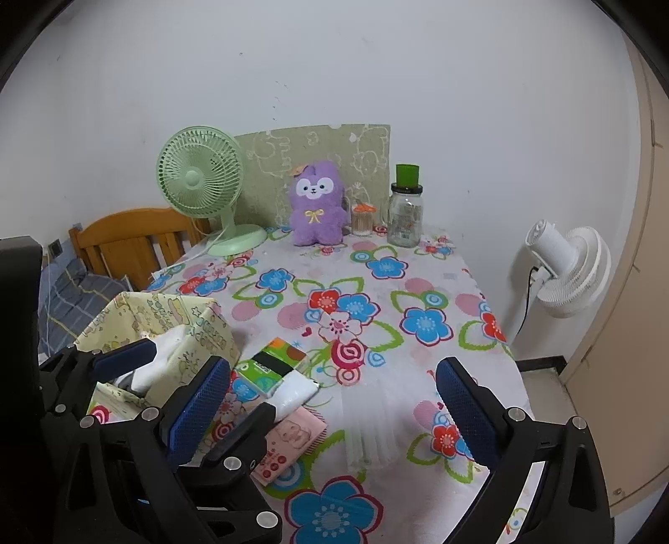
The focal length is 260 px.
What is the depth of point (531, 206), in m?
0.59
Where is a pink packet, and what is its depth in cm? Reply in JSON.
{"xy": [298, 431], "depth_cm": 22.9}
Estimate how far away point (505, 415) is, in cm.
6.3
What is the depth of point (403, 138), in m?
0.56
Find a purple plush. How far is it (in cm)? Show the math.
Pixel: (319, 216)
Edges: (291, 204), (341, 202)
Apparent size = sqrt((341 - 291)^2 + (204 - 202)^2) = 50 px
Physical size: about 12.0 cm
Distance = focal length * physical size / apparent size = 260 * 12.0 / 50 = 62.4 cm
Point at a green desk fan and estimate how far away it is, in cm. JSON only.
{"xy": [200, 165], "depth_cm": 43.8}
